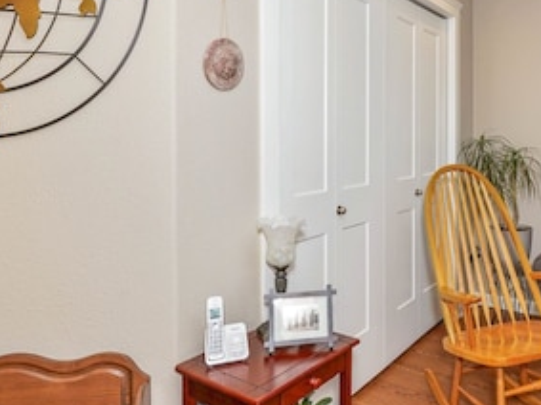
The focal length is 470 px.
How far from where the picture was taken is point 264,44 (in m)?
1.65

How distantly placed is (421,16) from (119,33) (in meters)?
1.90

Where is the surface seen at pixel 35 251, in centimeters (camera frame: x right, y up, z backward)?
(-58, -11, -144)

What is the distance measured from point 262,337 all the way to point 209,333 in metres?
0.22

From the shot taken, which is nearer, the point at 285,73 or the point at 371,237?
the point at 285,73

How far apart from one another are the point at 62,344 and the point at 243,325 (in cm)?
47

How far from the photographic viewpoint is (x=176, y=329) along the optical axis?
5.02ft

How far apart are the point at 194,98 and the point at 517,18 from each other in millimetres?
2648

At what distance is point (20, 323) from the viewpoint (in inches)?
57.5

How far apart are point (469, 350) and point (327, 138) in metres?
1.04

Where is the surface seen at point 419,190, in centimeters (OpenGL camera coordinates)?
(92, 8, -274)

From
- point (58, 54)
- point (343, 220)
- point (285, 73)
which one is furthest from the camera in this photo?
point (343, 220)

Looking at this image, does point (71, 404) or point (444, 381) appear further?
point (444, 381)

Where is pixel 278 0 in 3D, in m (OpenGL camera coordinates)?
(0.04, 0.74, -1.67)

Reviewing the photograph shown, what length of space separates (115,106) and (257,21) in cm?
55

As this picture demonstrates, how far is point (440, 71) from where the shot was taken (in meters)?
2.86

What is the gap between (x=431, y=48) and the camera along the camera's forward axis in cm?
272

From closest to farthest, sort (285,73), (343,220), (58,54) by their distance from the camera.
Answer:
1. (58,54)
2. (285,73)
3. (343,220)

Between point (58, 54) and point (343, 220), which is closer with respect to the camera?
point (58, 54)

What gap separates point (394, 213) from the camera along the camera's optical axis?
2537 mm

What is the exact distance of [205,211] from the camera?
1561 millimetres

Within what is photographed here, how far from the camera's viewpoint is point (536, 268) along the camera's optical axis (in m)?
2.29

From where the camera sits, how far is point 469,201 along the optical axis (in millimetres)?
2187
